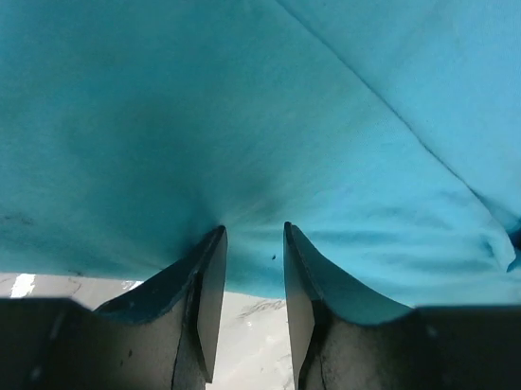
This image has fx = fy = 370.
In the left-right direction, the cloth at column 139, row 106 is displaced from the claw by 3 centimeters to the left.
